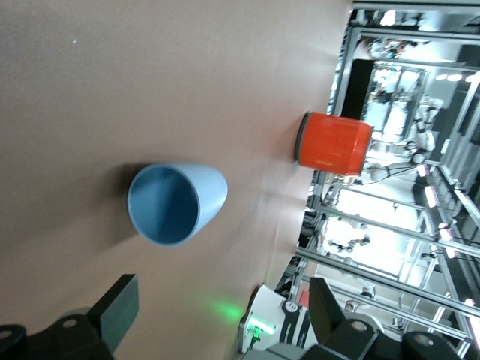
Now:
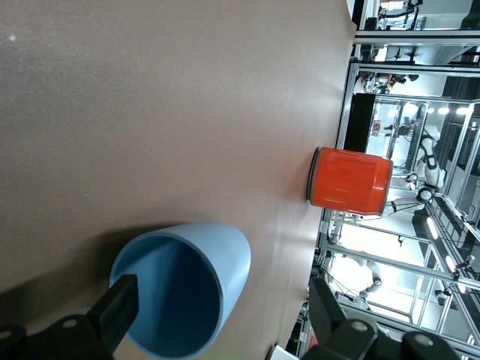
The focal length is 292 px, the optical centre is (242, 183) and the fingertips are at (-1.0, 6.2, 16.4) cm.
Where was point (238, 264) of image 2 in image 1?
[215, 196]
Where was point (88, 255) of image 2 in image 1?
[102, 180]
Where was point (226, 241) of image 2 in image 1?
[209, 179]
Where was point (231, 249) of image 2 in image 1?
[212, 185]
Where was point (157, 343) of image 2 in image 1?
[159, 236]
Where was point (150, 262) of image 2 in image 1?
[156, 185]
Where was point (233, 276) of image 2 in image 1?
[210, 202]
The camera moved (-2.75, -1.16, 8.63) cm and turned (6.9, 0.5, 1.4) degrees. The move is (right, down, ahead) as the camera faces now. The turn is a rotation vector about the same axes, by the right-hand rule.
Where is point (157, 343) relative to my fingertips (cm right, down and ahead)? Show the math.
Same point in image 1: (159, 236)
Lens distortion: small
Corrected for the turn = (159, 236) rotated by (-6.9, -0.5, -1.4) degrees = (155, 276)
Disparity in y = 276 − 343 = -67 px
Pixels from centre = 276 − 183 = 93 px
Depth = (focal length × move down − pixels from centre × move ahead) ÷ disparity = (292 × (-1.16) − 93 × 8.63) ÷ (-67) = (-338.72 − 802.59) ÷ (-67) = -1141.31 ÷ (-67) = 17.0 cm
Right of the camera ≈ -5.0 cm
Down from the camera ≈ 9.5 cm
Offset = (right, down, depth) − fingertips = (-5.0, 9.5, 17.0) − (-1.0, 6.2, 16.4) = (-4.0, 3.3, 0.6) cm
Would the fingertips close on that exact spot? no
